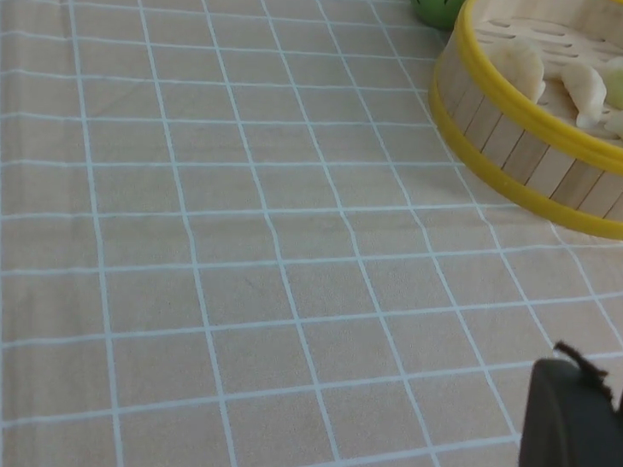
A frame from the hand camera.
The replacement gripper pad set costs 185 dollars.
quick q: the steamer at <521, 153> under 0.3 m from the cam? (yes/no)
Answer: no
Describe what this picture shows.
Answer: A round, yellow-rimmed basket holding pale, dumpling-like pieces sits on a beige surface with a light grid pattern, with part of a green object behind it and a dark gripper at the lower right.
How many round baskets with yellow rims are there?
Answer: Just one
the depth at the spot at <544, 227>? Reply in plain English.
Answer: In this image, the depth of the spot at <544, 227> is roughly 0.510 m.
Depth to the spot at <290, 72>, please. Reply in plain English.
Answer: In this image, the depth of the spot at <290, 72> is roughly 0.550 m.
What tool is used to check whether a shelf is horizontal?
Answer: A spirit level
Tell me which of the spot at <414, 131> and the spot at <82, 187> sits nearer to the lens. Reply in plain English.
Answer: Looking at the spot at <414, 131> and the spot at <82, 187>, what sits nearer the lens is the spot at <82, 187>.
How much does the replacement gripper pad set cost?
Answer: It costs 185 dollars.
